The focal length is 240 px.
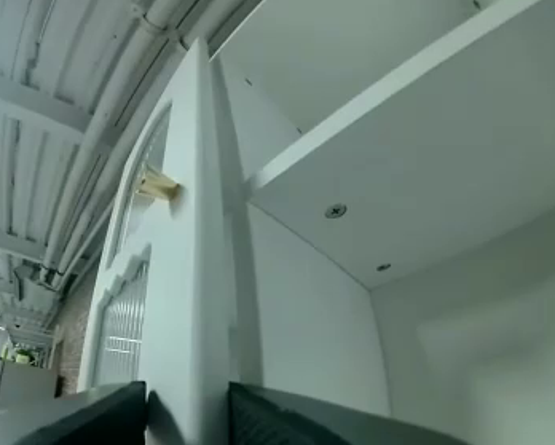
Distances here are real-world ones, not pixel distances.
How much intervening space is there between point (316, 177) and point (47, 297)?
3837mm

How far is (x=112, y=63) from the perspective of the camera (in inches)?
39.35

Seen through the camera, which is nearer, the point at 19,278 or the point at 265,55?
the point at 265,55

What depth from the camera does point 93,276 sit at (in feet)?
4.989

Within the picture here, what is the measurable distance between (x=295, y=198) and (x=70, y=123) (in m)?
1.490

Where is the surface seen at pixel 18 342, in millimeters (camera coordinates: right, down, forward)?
(-2511, 1154, 1265)

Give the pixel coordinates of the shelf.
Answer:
(442,129)

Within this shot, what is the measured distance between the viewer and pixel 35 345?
139.9cm

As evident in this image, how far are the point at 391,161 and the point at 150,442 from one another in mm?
196

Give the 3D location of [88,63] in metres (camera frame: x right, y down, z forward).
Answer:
(-0.902, -0.932, 0.943)

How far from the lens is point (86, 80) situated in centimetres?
100.3

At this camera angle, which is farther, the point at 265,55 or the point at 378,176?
the point at 265,55

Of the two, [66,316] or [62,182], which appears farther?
[66,316]

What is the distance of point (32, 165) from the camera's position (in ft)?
3.918

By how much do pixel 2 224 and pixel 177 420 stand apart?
3043 millimetres

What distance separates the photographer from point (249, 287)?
13.2 centimetres

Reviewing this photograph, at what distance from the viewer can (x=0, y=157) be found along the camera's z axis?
1.016m

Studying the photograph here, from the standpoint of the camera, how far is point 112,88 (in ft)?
2.600
